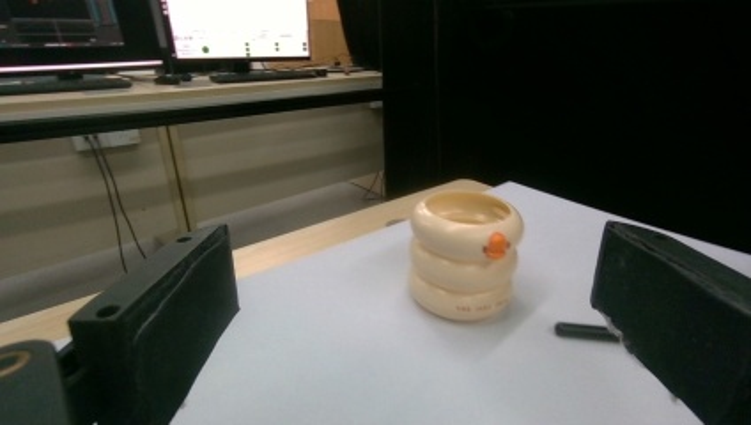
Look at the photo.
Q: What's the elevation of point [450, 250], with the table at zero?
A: 3.0 inches
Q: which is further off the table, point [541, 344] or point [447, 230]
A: point [447, 230]
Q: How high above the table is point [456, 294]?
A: 1.2 inches
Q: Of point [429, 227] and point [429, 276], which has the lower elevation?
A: point [429, 276]
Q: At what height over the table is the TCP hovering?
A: 7.5 inches
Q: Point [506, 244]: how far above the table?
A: 3.4 inches
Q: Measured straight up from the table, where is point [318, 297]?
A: 0.0 inches
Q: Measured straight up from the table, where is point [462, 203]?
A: 3.4 inches
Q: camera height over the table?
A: 9.7 inches
